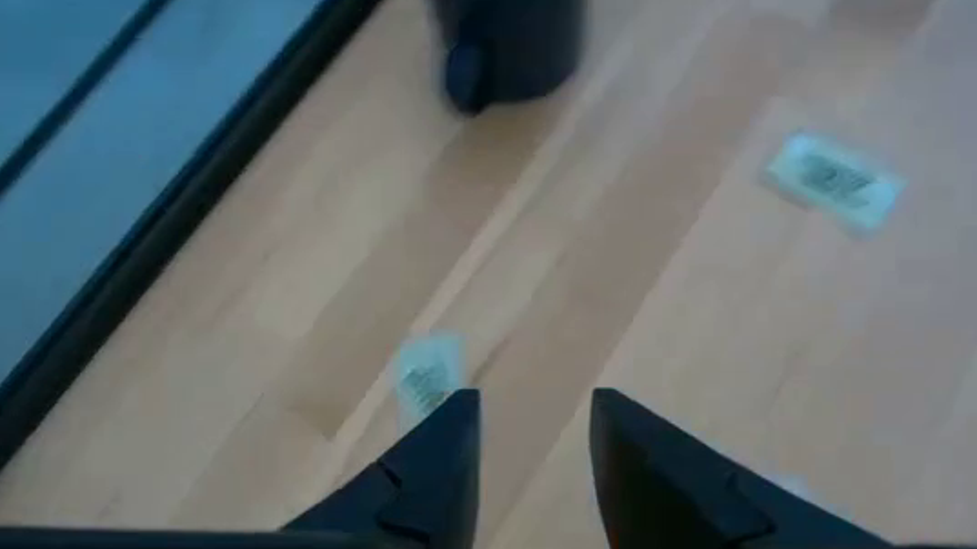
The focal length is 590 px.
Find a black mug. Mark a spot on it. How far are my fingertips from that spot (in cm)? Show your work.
Where the fingertips would meet: at (518, 415), depth: about 11.0 cm
Black mug: at (513, 19), depth: about 28.0 cm
Forward = object depth - fingertip depth = 28.0 - 11.0 = 17.0 cm
Right of the fingertips: about 1.4 cm
Down from the fingertips: about -15.9 cm
Distance = sqrt(forward^2 + right^2 + down^2) = sqrt(17.0^2 + 1.4^2 + (-15.9)^2) = 23.3 cm
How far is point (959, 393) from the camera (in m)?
0.27
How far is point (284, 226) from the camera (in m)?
0.34
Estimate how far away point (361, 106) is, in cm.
36.0
